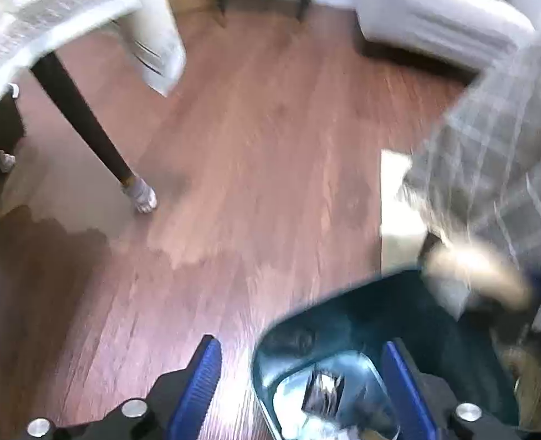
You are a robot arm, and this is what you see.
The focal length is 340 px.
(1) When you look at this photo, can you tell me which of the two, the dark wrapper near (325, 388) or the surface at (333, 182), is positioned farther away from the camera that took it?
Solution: the surface at (333, 182)
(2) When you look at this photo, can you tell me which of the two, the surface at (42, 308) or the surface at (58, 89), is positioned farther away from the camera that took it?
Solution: the surface at (42, 308)
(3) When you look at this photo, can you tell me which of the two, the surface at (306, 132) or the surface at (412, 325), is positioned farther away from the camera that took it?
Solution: the surface at (306, 132)
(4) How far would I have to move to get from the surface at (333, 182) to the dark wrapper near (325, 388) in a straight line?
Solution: approx. 44.5 centimeters
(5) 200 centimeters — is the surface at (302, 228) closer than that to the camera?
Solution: yes
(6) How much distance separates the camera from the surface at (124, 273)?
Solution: approx. 61.0 centimeters
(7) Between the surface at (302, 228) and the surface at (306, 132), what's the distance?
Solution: approx. 28.8 centimeters
